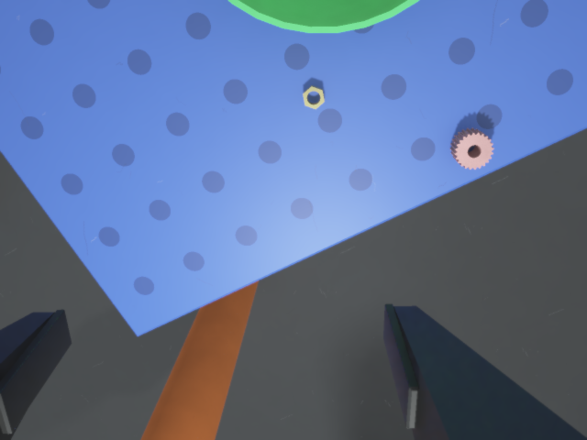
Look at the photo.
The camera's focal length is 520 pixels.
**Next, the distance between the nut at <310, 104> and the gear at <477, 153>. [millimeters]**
Just about 112 mm.

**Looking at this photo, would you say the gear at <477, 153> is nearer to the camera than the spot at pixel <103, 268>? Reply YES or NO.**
YES

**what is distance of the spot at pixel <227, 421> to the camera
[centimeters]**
About 127.9 cm from the camera.

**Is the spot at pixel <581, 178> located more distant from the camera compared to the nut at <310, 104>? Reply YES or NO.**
YES

